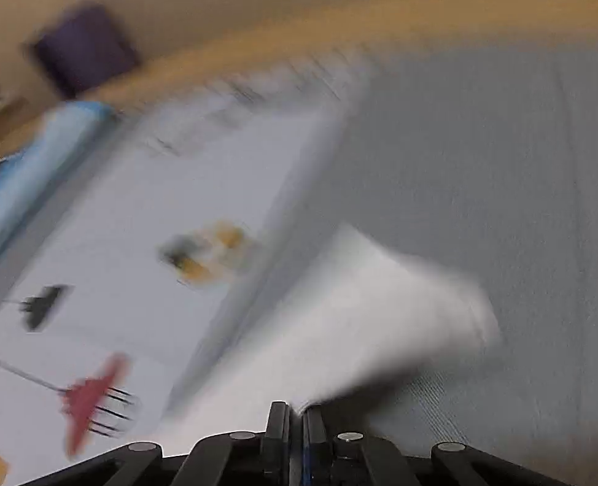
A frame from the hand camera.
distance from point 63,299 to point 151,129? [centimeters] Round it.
~31 centimeters
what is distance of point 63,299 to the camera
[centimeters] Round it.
~38 centimeters
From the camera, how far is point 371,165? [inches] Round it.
~14 inches
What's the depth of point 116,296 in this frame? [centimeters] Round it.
~35 centimeters
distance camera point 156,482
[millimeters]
~78 millimeters
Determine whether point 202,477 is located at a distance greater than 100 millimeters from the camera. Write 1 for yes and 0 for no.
0
